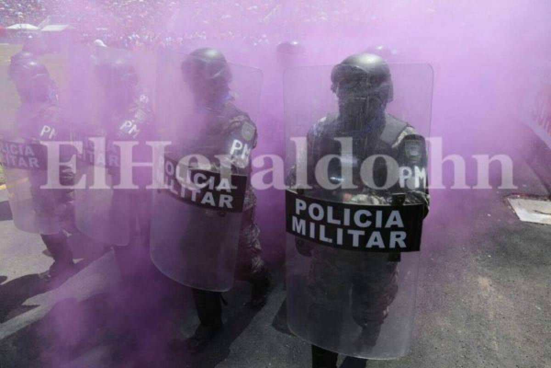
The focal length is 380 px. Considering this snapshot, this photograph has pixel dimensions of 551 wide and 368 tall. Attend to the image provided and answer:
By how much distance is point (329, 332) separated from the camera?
194 cm

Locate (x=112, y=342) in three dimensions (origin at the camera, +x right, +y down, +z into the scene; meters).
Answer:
(-1.15, 1.12, 2.70)

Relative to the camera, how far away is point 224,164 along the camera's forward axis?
2.19 metres

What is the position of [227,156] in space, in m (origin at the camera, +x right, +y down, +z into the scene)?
(-0.28, -0.16, 2.22)

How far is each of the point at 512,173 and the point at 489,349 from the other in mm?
3927

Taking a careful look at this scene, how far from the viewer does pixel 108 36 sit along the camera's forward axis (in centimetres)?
882

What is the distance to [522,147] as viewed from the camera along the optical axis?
6.58 m

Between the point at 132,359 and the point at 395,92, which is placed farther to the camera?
the point at 132,359

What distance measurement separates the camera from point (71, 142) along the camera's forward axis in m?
2.94

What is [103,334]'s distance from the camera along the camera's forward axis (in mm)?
2781

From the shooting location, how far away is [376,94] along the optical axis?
1705 millimetres

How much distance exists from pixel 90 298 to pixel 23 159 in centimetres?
123

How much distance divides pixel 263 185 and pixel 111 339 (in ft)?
8.52

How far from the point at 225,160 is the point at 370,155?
85 centimetres

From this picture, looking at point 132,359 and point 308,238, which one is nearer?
point 308,238

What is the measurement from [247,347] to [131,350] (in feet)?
2.61

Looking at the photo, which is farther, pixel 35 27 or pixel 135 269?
pixel 35 27

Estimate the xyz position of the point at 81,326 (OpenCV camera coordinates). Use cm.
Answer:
(-147, 108, 287)

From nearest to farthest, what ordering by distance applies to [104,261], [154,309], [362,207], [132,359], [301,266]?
[362,207], [301,266], [132,359], [154,309], [104,261]

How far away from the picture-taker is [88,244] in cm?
407

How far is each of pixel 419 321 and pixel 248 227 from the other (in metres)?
1.48

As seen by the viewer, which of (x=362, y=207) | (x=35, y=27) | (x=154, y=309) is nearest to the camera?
(x=362, y=207)

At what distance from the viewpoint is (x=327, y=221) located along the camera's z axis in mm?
1729
